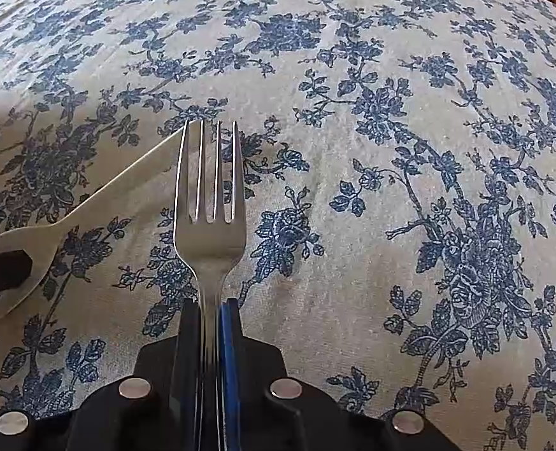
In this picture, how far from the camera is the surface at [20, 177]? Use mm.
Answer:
Approximately 185 mm.
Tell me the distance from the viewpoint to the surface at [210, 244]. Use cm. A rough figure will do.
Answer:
Roughly 14 cm from the viewpoint.
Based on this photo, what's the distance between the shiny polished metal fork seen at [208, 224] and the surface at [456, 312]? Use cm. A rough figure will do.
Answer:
~11 cm
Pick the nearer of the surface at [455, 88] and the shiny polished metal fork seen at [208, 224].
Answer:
The shiny polished metal fork seen at [208, 224] is closest.
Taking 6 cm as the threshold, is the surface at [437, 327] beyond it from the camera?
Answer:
yes
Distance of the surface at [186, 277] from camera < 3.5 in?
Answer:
no
